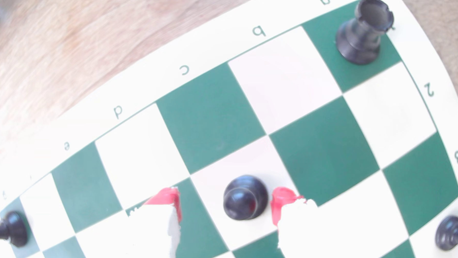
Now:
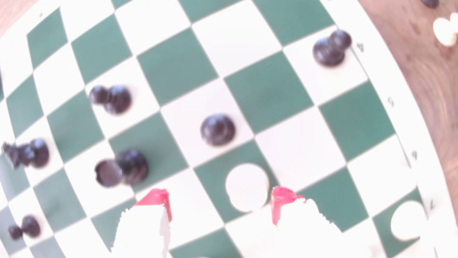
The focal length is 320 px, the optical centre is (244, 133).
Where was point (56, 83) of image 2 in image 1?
out of view
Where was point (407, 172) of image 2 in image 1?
out of view
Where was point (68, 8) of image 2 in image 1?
[109, 159]
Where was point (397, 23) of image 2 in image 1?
out of view
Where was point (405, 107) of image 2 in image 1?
out of view
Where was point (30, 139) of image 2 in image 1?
out of view
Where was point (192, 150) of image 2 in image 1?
out of view
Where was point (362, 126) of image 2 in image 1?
out of view
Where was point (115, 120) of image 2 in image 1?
out of view
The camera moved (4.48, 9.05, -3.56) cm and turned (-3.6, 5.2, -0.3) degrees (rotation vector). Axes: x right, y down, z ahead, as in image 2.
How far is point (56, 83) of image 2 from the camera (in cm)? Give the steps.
Same point in image 1: out of view, so can't triangulate
Depth by eye: about 16.8 cm
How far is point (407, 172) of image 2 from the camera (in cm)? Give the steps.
Same point in image 1: out of view, so can't triangulate
Depth by eye: about 16.4 cm
